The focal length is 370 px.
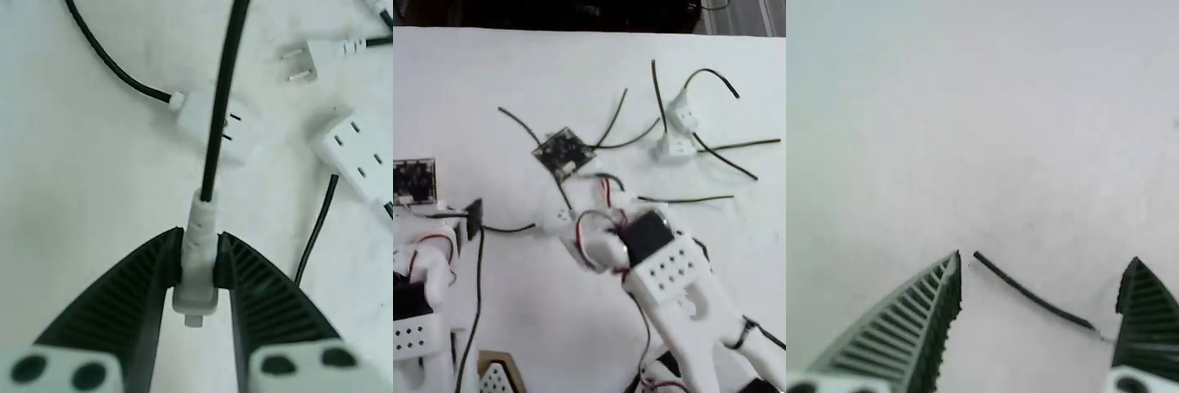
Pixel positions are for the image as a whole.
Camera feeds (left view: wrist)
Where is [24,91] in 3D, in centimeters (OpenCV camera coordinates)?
(-10.1, -6.1, 22.4)

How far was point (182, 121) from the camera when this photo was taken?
8.37 inches

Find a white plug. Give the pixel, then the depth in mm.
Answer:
(195, 270), 124 mm

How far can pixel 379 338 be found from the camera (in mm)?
230

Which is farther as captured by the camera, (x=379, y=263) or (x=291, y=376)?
(x=379, y=263)

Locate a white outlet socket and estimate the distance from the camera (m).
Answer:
(243, 131), 0.210 m

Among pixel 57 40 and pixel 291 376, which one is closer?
pixel 291 376

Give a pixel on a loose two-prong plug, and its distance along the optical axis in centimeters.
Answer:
(299,64), 22.2 centimeters

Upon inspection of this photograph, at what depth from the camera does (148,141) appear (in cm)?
22.6

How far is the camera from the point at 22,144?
8.87 inches

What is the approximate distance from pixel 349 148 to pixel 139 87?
12.5 centimetres

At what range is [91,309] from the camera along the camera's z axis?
0.310 feet

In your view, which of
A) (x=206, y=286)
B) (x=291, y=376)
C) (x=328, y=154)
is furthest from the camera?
(x=328, y=154)

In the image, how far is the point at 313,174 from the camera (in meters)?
0.226

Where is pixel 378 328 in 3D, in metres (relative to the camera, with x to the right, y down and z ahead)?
(0.116, 0.083, 0.229)

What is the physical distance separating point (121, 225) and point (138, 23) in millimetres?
121

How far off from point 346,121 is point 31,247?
198 mm

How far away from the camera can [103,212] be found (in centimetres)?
22.7

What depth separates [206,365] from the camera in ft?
0.755

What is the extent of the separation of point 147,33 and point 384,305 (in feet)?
0.730
